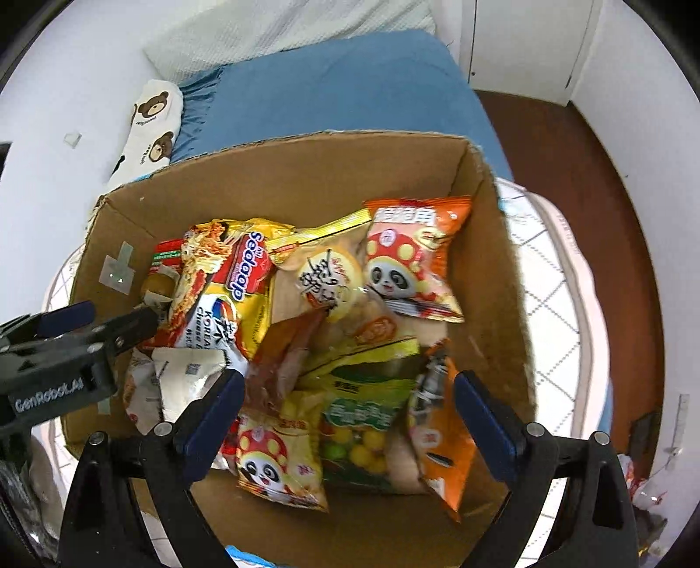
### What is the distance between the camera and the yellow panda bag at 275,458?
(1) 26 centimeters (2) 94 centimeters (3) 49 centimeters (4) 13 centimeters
4

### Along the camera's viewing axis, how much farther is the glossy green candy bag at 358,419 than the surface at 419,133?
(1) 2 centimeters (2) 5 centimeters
1

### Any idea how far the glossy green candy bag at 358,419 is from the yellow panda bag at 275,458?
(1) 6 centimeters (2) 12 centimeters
1

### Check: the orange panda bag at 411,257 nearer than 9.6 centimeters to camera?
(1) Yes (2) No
2

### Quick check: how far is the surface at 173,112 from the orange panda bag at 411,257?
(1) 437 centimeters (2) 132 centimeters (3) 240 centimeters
2

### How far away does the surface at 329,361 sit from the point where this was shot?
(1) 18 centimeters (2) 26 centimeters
1

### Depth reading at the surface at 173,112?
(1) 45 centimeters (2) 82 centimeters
2

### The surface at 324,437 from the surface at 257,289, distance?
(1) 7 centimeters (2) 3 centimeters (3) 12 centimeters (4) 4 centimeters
3

